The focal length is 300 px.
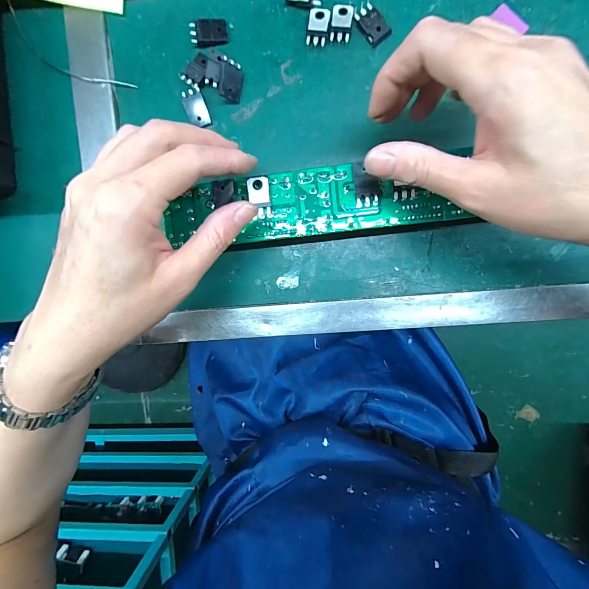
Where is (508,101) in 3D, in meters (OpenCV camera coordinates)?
(0.085, -0.076, 0.121)

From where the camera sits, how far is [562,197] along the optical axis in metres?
0.124

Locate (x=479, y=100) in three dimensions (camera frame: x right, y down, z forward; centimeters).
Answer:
(7.8, -8.1, 12.8)

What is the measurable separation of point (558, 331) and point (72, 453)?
3.956 feet

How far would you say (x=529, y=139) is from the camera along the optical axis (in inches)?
4.76

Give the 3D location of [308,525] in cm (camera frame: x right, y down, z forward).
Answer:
(0.8, 13.4, 17.8)

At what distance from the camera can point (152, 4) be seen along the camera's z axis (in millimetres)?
230

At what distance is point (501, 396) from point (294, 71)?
1.110m

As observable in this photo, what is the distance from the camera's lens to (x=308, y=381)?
1.076 ft

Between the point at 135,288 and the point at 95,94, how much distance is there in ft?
0.622

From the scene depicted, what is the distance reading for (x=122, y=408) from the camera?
1.100 metres

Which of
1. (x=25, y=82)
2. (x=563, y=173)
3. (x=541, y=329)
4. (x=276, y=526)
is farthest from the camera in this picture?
(x=541, y=329)

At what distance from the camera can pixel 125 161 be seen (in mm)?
144

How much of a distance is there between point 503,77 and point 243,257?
18.2 centimetres

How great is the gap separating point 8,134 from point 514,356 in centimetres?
120.7

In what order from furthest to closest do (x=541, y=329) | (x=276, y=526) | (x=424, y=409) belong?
(x=541, y=329), (x=424, y=409), (x=276, y=526)

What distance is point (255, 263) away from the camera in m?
0.242

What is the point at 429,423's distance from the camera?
1.041ft

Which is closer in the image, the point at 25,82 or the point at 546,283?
the point at 546,283

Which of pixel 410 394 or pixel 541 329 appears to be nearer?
pixel 410 394

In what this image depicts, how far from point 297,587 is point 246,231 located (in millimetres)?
199

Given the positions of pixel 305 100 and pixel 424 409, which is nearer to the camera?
pixel 305 100

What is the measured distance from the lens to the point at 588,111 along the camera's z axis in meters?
0.116
